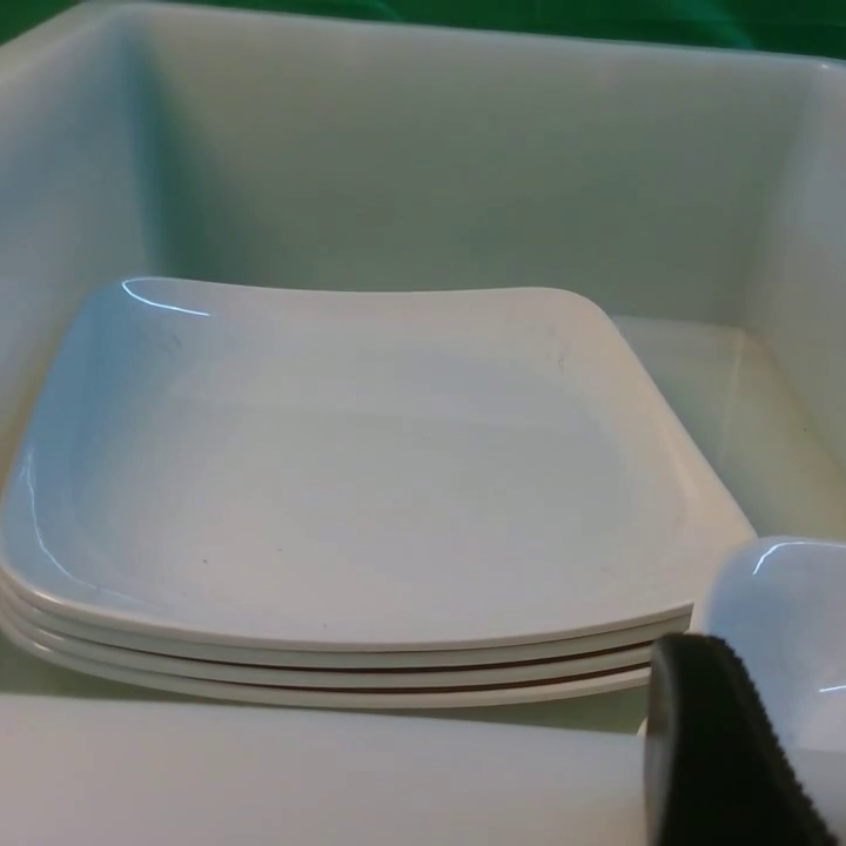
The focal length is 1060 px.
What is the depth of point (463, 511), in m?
0.36
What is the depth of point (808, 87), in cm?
52.8
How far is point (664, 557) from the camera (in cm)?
33.7
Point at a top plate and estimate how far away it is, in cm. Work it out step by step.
Location: (334, 471)
Edge pixels: (17, 458), (716, 477)
Apparent size = sqrt((716 - 17)**2 + (477 - 458)**2) = 699 px
Real size ~ 23.3 cm
Distance = focal length * real size / apparent size = 1060 * 23.3 / 699 = 35.3 cm
